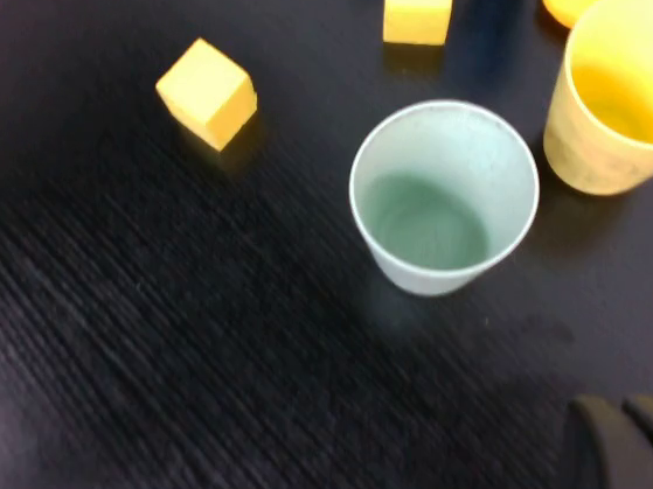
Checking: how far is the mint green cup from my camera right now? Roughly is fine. 16 inches
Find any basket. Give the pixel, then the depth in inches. I can't tell, because I don't see any basket.
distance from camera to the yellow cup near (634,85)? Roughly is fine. 16 inches
